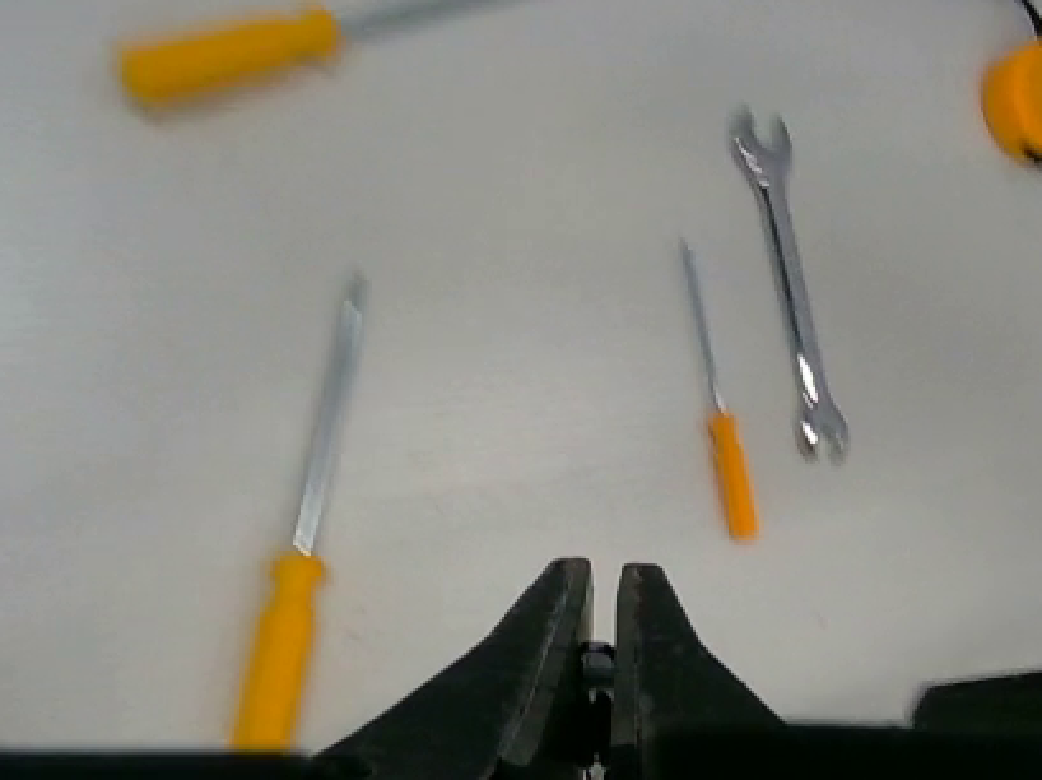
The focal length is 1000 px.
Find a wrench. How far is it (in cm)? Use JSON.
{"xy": [793, 281], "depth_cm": 41.7}
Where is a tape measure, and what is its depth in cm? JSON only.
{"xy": [1030, 98], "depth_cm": 48.1}
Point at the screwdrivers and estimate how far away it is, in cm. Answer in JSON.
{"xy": [332, 29], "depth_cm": 31.2}
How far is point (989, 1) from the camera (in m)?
0.501
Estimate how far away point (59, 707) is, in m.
0.272
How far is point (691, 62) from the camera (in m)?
0.400
